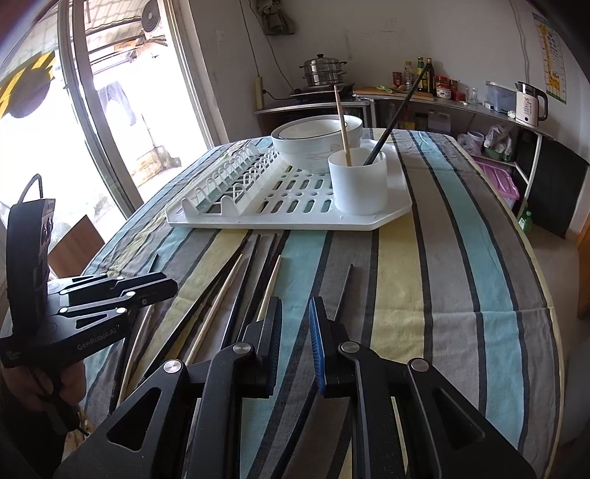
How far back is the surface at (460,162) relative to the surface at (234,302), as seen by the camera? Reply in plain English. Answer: Roughly 4.8 inches farther from the camera.
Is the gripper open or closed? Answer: Partly open
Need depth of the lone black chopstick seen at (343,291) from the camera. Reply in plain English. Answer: Looks like 7.7 inches.
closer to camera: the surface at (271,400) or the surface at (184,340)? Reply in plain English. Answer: The surface at (271,400) is nearer.
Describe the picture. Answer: A black gripper points at black and light wooden chopsticks on a striped tablecloth, with a white rack, a bowl and a cup holding two sticks behind them, and a hand holding another black device at the left.
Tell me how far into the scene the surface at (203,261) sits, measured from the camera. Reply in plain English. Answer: Estimated at 10.5 inches.
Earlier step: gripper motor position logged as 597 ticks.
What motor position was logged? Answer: The logged gripper motor position was 597 ticks.
